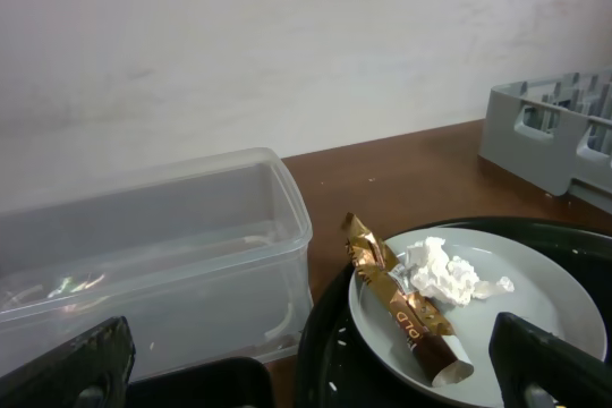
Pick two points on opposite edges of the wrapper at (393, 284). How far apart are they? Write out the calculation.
Physical size ≈ 16.5 cm
Edges: (347, 217), (459, 380)
Size in pixels = √((459 − 347)² + (380 − 217)²) = 198 px
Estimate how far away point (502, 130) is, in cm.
52.7
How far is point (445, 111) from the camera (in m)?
0.697
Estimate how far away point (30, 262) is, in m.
0.386
